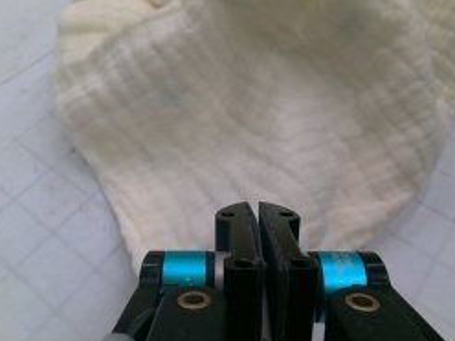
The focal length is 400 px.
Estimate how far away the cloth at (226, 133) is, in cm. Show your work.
Actual size: about 14.9 cm
Endpoints: (74, 133), (444, 133)
Size in the image = 444 - 74 = 370 px
Depth = focal length * actual size / size in the image = 400 * 14.9 / 370 = 16.1 cm
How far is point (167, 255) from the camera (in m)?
0.09
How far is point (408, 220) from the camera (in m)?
0.15
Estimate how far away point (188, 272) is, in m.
0.09
